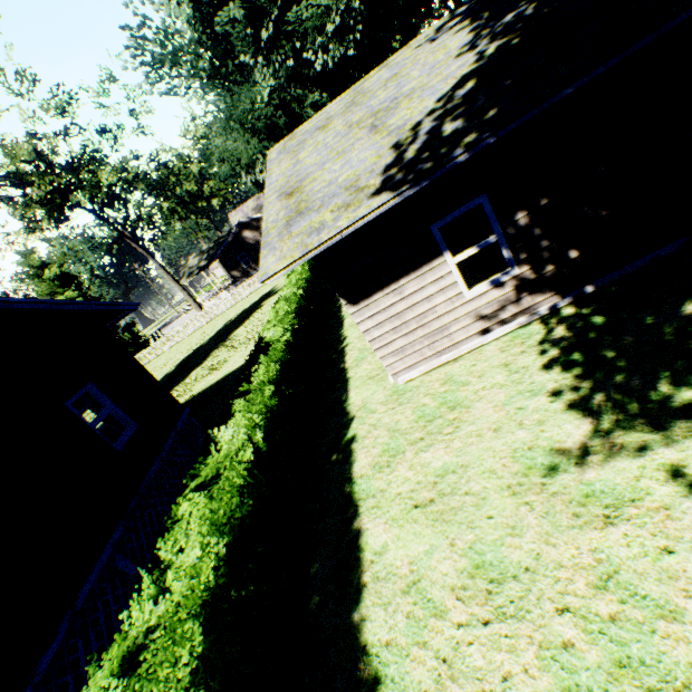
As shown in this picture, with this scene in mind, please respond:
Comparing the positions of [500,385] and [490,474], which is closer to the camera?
[490,474]

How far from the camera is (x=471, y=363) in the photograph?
703 centimetres

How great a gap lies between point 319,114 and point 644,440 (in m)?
10.3

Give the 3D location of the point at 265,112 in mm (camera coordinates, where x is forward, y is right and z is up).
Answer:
(35080, -8000, 23145)

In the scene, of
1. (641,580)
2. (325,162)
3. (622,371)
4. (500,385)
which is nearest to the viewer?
(641,580)

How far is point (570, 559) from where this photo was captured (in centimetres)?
360

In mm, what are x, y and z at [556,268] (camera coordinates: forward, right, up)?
(6520, 3860, 1424)

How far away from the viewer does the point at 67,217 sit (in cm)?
3269

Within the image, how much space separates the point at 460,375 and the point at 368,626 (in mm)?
4301

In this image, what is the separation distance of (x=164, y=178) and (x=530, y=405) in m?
62.4

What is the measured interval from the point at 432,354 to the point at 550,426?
287 cm

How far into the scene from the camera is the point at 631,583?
3.22 metres

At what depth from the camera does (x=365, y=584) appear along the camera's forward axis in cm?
461

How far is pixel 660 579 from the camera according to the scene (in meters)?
3.13

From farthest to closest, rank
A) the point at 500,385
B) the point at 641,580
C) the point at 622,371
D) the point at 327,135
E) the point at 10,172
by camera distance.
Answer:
1. the point at 10,172
2. the point at 327,135
3. the point at 500,385
4. the point at 622,371
5. the point at 641,580

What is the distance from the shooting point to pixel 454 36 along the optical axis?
754cm

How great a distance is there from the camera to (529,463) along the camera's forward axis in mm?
4664

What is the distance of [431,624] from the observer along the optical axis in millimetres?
3840

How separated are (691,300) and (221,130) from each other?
49.1m

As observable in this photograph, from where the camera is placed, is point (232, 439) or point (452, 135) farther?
point (232, 439)

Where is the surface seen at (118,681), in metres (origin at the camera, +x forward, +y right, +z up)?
(3.35, -2.10, -3.10)

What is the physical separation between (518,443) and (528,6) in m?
7.62

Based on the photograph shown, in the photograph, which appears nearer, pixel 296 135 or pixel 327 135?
pixel 327 135
